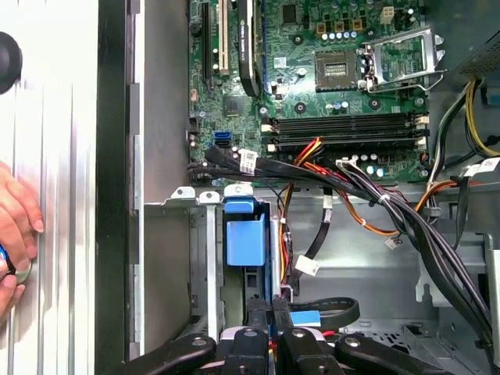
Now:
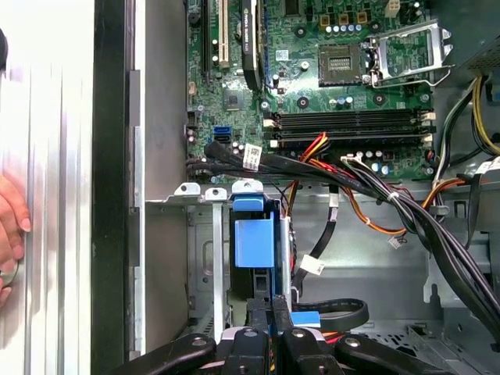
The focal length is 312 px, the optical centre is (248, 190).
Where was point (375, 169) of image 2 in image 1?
[370, 171]
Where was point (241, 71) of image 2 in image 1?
[239, 78]
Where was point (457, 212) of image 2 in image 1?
[452, 214]
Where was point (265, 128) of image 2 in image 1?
[263, 133]
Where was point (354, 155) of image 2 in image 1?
[349, 158]
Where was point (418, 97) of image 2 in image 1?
[413, 101]
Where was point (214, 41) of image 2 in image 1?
[214, 50]
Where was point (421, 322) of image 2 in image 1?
[417, 321]
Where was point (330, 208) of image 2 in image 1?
[324, 210]
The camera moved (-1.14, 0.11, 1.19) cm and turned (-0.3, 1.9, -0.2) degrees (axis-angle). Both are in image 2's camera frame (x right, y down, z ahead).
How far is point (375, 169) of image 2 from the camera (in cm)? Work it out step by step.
In image 1: (370, 171)
Lens distortion: small
Without the rotation = (370, 171) rotated by (0.3, -1.9, 0.2) degrees = (358, 170)
Disparity in x = 358 − 375 = -17 px
Pixels from centre = 358 − 248 = 110 px
Depth = (focal length × move right − pixels from centre × move ahead) / disparity = (312 × (-1.14) − 110 × 1.19) / (-17) = (-355.68 − 130.9) / (-17) = -486.58 / (-17) = 28.6 cm
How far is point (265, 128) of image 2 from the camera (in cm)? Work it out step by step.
In image 1: (263, 133)
Lens distortion: small
Without the rotation = (263, 133) rotated by (0.3, -1.9, 0.2) degrees = (253, 131)
Disparity in x = 253 − 265 = -12 px
Pixels from centre = 253 − 248 = 5 px
Depth = (focal length × move right − pixels from centre × move ahead) / disparity = (312 × (-1.14) − 5 × 1.19) / (-12) = (-355.68 − 5.95) / (-12) = -361.63 / (-12) = 30.1 cm
